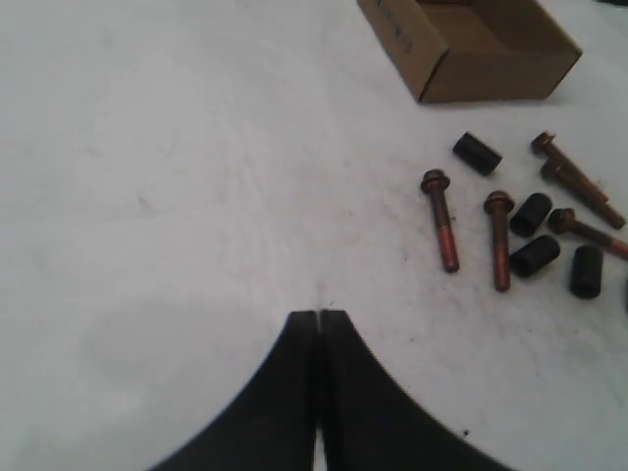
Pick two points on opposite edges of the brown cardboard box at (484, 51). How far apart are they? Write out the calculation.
Actual span ≈ 16.5 cm
Edges: (387, 51), (581, 51)
Span in pixels = 581 - 387 = 194 px
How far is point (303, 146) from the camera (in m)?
0.334
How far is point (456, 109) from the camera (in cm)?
41.3
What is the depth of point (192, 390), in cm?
21.9
